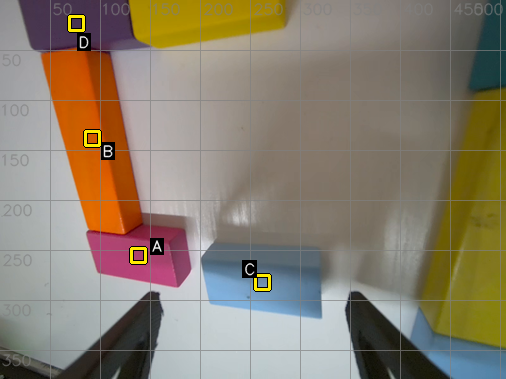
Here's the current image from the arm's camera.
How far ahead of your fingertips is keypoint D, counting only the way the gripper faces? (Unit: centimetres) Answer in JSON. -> {"result_cm": 5.3}
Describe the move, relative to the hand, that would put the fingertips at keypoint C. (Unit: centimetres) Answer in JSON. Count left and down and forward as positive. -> {"left_cm": -0.6, "down_cm": -0.3, "forward_cm": 1.1}
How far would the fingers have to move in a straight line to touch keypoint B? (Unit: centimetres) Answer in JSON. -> {"result_cm": 11.1}
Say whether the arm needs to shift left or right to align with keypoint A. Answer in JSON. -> {"result": "left"}
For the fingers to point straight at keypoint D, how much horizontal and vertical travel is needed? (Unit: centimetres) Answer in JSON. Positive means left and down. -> {"left_cm": 8.0, "down_cm": -10.7}
